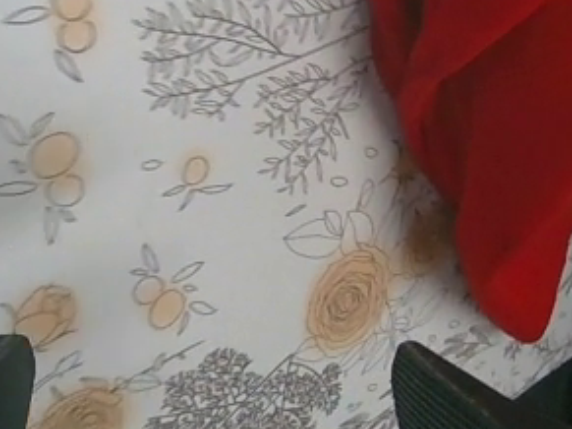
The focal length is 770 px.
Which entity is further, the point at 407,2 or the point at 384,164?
the point at 384,164

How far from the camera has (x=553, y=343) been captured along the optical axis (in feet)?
1.27

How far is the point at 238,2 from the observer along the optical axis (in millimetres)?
207

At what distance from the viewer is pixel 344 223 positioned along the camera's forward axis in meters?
0.26

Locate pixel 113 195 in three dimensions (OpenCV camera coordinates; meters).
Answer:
(-0.046, -0.005, 0.200)

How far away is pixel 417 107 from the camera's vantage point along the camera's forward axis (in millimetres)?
235

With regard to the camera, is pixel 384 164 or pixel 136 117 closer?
pixel 136 117

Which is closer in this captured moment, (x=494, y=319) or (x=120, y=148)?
(x=120, y=148)

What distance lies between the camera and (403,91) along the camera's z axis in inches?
9.15

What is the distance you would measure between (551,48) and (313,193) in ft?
0.26

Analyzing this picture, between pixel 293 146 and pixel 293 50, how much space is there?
1.13 inches

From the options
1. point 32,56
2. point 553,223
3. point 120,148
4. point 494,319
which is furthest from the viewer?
point 494,319

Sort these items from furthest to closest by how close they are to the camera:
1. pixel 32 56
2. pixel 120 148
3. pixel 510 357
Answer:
pixel 510 357, pixel 120 148, pixel 32 56

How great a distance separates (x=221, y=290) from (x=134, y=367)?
3.5 cm

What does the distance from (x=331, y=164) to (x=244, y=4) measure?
6.2 centimetres

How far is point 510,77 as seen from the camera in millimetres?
220

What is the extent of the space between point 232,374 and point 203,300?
33 mm

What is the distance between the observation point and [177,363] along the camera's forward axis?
233 millimetres

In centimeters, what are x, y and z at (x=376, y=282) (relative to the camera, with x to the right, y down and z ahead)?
(3.2, 2.5, 28.3)

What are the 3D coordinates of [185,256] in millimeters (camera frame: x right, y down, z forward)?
(-29, 12, 222)

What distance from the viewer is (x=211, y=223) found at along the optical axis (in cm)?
22.4

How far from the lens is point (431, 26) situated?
8.45 inches

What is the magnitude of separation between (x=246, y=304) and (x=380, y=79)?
0.268ft
